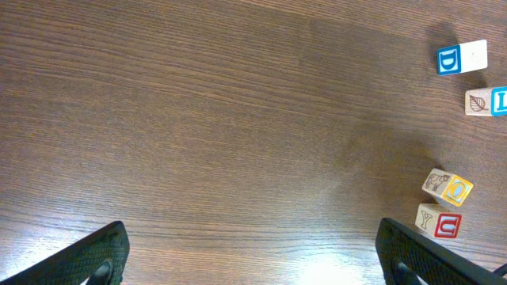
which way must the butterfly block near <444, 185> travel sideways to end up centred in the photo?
left
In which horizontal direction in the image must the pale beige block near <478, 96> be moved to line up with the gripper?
left
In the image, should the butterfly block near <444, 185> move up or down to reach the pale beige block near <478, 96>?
up
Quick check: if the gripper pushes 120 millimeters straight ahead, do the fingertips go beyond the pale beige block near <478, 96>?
no
